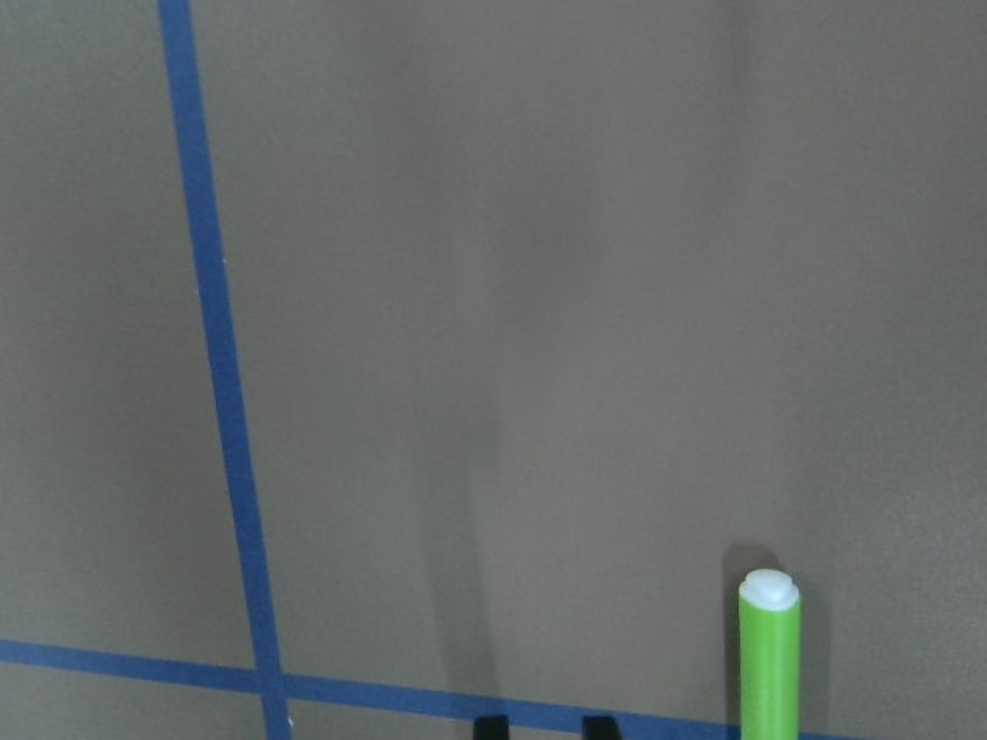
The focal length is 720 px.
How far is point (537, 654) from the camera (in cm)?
23.0
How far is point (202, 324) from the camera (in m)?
0.227
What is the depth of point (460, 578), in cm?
22.9
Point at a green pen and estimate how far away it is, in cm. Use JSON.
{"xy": [767, 663], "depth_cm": 20.1}
